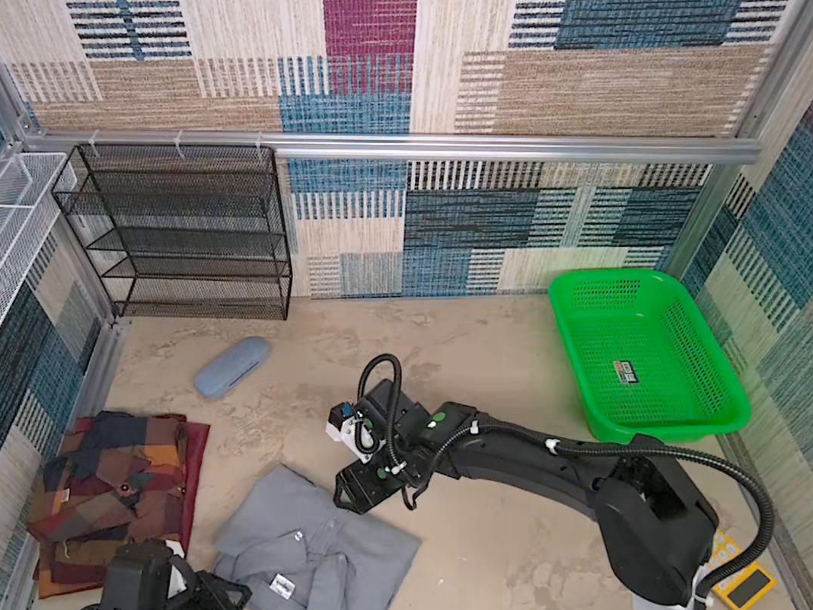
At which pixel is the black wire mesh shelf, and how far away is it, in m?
(170, 231), 1.131 m
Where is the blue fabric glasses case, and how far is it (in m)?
(247, 356), 1.113 m
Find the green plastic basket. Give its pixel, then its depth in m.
(645, 365), 1.117 m
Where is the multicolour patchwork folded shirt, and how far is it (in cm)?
(70, 480), 91.9 cm
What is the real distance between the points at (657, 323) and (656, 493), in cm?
69.5
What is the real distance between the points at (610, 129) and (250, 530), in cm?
88.8
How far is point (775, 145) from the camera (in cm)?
92.0
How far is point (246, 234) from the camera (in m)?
1.136
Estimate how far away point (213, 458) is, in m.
1.007
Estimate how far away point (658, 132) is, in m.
0.994
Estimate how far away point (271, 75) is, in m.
0.898
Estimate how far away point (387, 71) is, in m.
0.899
